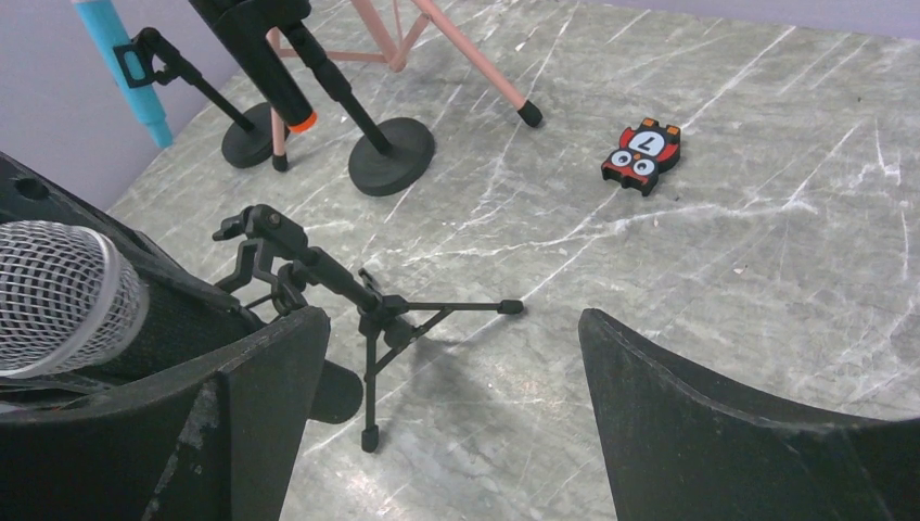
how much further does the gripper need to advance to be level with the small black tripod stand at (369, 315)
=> 12.0 cm.
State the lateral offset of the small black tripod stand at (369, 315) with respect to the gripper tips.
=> 7.2 cm left.
